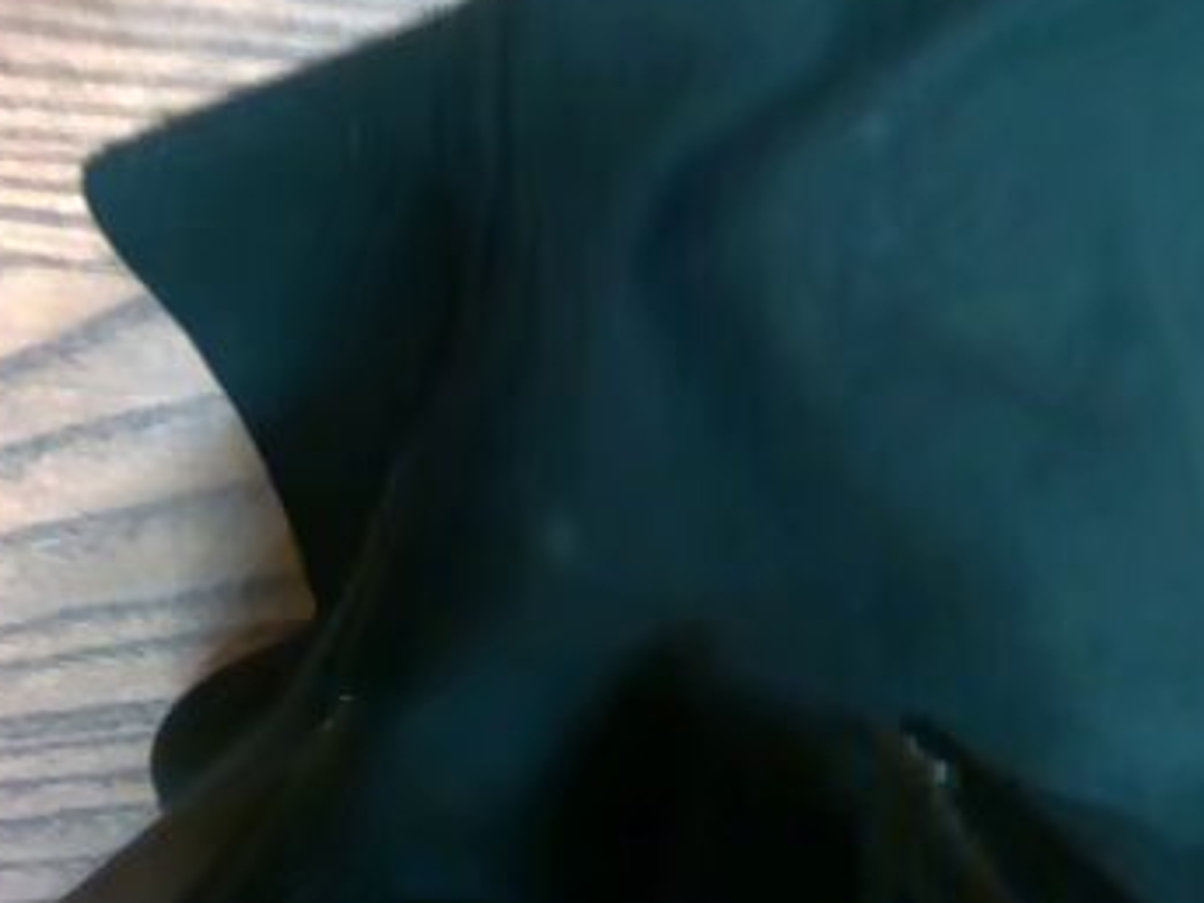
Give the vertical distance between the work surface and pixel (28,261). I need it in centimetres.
~0.0 cm
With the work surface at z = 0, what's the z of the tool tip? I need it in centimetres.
~8.1 cm
